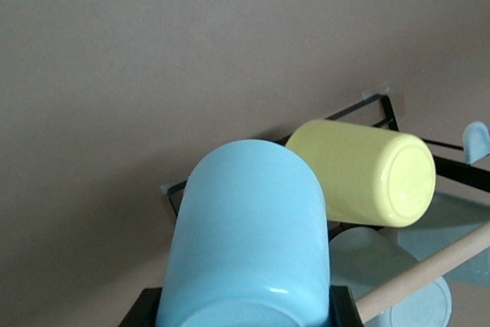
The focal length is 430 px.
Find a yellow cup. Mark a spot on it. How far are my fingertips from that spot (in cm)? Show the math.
Where the fingertips would meet: at (247, 306), depth ≈ 16.4 cm
Yellow cup: at (375, 173), depth ≈ 25.2 cm
Forward = object depth − fingertip depth = 25.2 − 16.4 = 8.8 cm
Right of the fingertips ≈ 7.1 cm
Down from the fingertips ≈ -4.6 cm
Straight-line distance = √(forward² + right² + down²) = √(8.8² + 7.1² + (-4.6)²) = 12.2 cm
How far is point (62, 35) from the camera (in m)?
0.326
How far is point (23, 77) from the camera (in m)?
0.321
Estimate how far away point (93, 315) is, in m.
0.369
